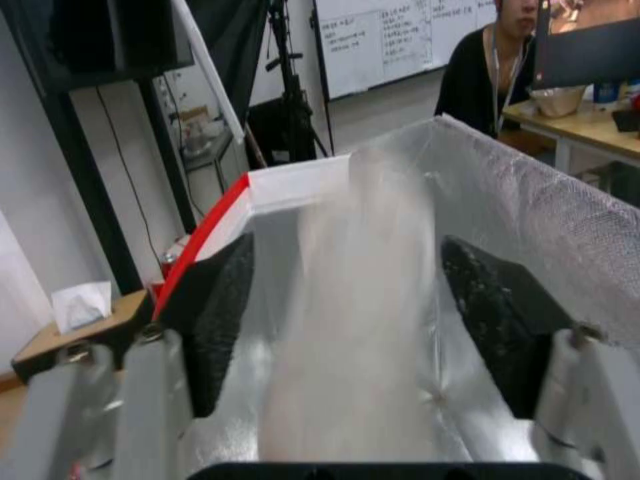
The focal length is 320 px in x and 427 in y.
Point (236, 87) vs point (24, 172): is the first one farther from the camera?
yes
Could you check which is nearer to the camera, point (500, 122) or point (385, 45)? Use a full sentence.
Of point (500, 122) and point (385, 45), the camera is closer to point (500, 122).
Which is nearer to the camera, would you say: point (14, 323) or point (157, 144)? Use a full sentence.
Between point (14, 323) and point (157, 144), the one closer to the camera is point (14, 323).
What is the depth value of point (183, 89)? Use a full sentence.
Point (183, 89) appears at a camera distance of 6.7 ft.
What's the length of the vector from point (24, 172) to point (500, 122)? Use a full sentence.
Going straight from point (24, 172) to point (500, 122) covers 5.1 ft.
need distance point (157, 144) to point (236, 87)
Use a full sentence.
The real-world distance between point (157, 144) and point (236, 87) is approximately 1.3 ft.
